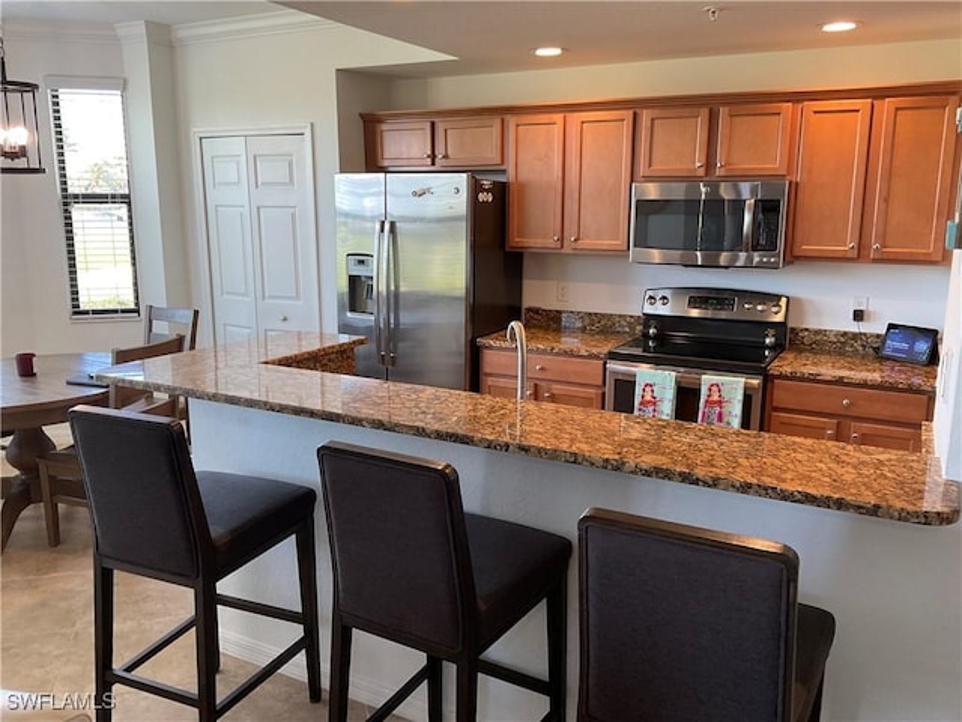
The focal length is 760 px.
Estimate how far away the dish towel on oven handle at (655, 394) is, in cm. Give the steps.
Endpoints: (655, 369), (655, 418)
Real size: about 23.2 cm
Apparent size = 418 - 369 = 49 px
Distance = focal length * real size / apparent size = 760 * 23.2 / 49 = 359.8 cm
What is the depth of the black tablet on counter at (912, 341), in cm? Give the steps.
Endpoints: (881, 340), (937, 348)
Real size: about 26.8 cm
Apparent size = sqrt((937 - 881)^2 + (348 - 340)^2) = 57 px
Distance = focal length * real size / apparent size = 760 * 26.8 / 57 = 357.3 cm
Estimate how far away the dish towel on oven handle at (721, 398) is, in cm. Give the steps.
Endpoints: (723, 375), (719, 426)
Real size: about 23.1 cm
Apparent size = sqrt((723 - 719)^2 + (426 - 375)^2) = 51 px
Distance = focal length * real size / apparent size = 760 * 23.1 / 51 = 344.2 cm
